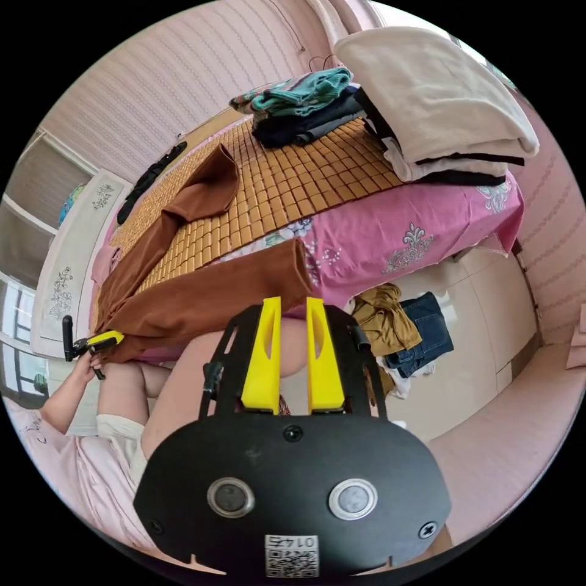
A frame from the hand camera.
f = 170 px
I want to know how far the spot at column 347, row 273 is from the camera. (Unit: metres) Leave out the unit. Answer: 0.256
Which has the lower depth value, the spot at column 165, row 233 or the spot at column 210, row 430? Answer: spot at column 210, row 430
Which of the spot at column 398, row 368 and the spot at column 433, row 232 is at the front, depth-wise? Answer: spot at column 433, row 232
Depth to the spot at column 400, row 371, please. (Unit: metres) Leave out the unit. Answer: 0.478
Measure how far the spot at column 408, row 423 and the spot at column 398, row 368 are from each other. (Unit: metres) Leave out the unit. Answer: 0.270
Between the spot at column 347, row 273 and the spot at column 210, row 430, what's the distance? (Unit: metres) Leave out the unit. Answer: 0.254
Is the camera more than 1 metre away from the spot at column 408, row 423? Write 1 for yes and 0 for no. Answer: 0
